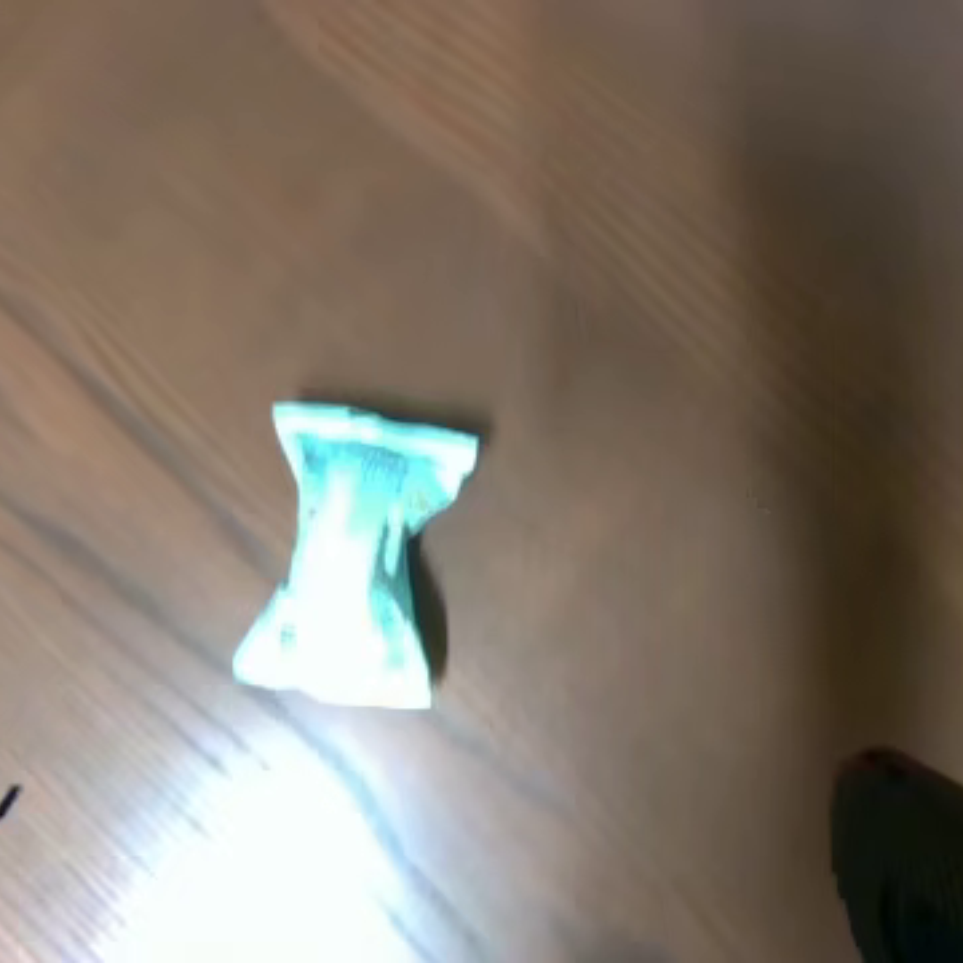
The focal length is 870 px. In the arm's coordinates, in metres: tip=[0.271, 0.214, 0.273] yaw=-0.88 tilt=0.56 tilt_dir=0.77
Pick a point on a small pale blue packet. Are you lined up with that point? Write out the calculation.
Small pale blue packet: at (330, 646)
Going straight down, the gripper lands at: (435, 627)
Error right in the picture ≈ -0.041 m
Error up in the picture ≈ -0.005 m
Picture right, in the arm's axes = (cos(yaw), sin(yaw)) = (cos(-0.88), sin(-0.88)) = (0.637, -0.771)
Picture up, in the arm's axes = (-sin(yaw), cos(yaw)) = (0.771, 0.637)
Move = error right * picture right + error up * picture up = -0.041 * (0.637, -0.771) + (-0.005) * (0.771, 0.637) = (-0.030, 0.028) m
New position = tip + move = (0.271, 0.214) + (-0.030, 0.028) = (0.241, 0.242) m
Distance to move = sqrt((-0.030)^2 + 0.028^2) = 0.041 m
Lined up (within 0.02 m)? 0.041 >= 0.02, so no
